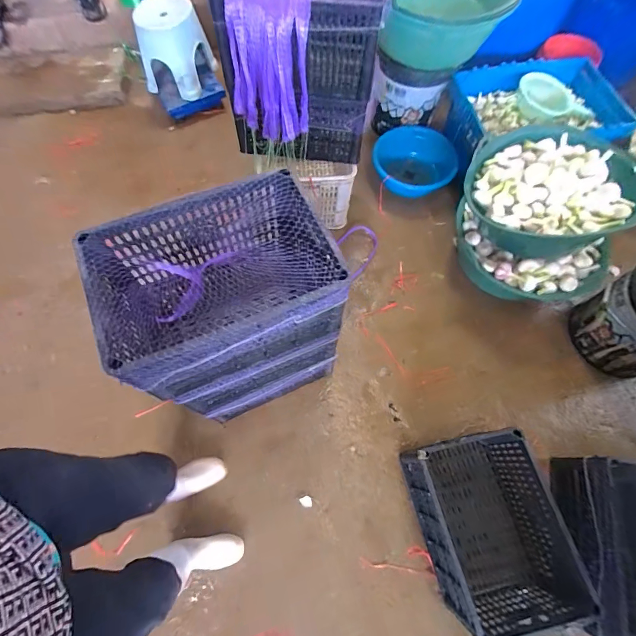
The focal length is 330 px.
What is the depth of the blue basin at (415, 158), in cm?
145.2
